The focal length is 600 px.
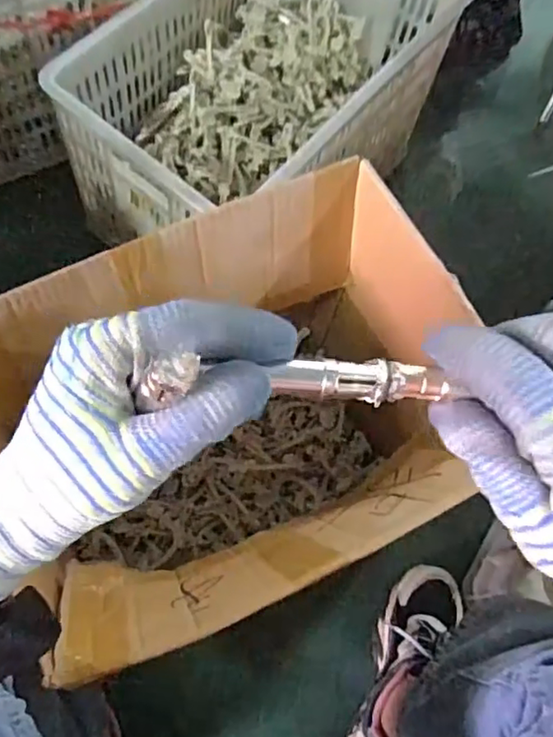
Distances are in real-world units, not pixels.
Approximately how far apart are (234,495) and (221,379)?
0.492 metres

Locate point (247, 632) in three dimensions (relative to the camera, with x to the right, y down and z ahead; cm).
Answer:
(-3.9, 34.0, 73.5)

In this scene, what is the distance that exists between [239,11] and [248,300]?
20.48 inches

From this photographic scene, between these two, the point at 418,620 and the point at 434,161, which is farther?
the point at 434,161

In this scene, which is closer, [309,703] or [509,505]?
[509,505]

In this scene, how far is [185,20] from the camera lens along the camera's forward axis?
815mm

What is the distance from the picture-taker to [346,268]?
621mm

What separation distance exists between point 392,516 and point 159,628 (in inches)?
7.14

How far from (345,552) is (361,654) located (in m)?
0.401

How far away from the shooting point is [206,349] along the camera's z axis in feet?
0.746

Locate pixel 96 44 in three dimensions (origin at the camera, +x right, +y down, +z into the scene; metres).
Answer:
(-0.212, -0.368, 0.718)

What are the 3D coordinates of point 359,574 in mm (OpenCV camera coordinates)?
(104, 272, 773)

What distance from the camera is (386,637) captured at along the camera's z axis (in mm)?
702

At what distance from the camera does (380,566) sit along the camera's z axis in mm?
775

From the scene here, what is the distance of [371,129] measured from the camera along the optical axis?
83.1cm

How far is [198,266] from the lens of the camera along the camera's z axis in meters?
0.527

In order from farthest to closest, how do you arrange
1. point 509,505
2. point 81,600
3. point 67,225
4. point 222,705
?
point 67,225, point 222,705, point 81,600, point 509,505

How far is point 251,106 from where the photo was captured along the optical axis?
84.3 cm

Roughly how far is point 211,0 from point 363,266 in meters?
0.476

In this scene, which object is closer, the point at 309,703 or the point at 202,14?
the point at 309,703

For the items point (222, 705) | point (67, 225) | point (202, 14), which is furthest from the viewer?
point (67, 225)

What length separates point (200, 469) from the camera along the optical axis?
71.9 cm

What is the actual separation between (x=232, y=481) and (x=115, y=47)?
53.6 cm
